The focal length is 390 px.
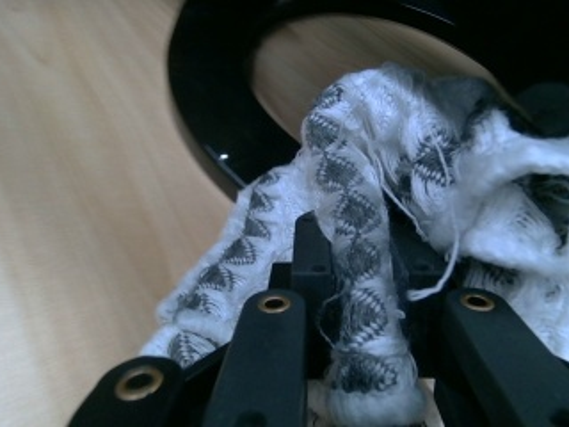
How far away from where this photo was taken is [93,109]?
7.23 inches

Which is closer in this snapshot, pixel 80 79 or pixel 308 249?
pixel 308 249

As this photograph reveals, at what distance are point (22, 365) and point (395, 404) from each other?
108 millimetres

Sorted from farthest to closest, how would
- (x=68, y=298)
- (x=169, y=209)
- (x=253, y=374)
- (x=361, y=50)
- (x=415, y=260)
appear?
(x=361, y=50), (x=169, y=209), (x=68, y=298), (x=415, y=260), (x=253, y=374)

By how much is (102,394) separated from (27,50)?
205mm

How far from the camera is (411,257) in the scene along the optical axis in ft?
0.25

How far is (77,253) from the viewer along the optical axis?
140 millimetres

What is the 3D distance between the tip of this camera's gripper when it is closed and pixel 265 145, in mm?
75

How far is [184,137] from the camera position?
181 millimetres

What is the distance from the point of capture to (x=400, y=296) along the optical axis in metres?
0.07

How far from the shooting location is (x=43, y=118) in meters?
0.18

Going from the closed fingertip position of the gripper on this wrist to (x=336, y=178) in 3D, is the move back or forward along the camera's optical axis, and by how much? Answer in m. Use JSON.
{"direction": "back", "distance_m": 0.026}

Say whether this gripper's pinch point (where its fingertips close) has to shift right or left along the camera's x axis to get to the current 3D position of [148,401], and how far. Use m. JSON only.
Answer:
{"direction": "left", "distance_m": 0.038}

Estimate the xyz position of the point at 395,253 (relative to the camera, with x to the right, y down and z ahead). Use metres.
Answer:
(0.023, 0.008, 0.079)

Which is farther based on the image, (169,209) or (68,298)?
(169,209)

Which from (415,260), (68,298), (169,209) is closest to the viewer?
(415,260)

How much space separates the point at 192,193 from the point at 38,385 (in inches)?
3.19

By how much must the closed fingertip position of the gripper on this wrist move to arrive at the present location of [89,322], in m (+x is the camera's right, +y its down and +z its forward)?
(-0.080, 0.028, 0.016)

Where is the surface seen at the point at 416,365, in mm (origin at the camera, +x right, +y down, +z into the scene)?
(26, 30, 73)

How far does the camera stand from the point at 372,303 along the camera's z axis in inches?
2.93

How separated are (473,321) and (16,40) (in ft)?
0.79

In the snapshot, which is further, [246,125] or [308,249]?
[246,125]

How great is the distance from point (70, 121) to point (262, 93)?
9.2cm

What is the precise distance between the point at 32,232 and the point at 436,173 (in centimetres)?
13.6

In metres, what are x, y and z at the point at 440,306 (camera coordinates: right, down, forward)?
(0.030, 0.018, 0.072)

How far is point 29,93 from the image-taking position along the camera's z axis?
183 mm

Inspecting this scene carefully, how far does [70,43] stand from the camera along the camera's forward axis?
209mm
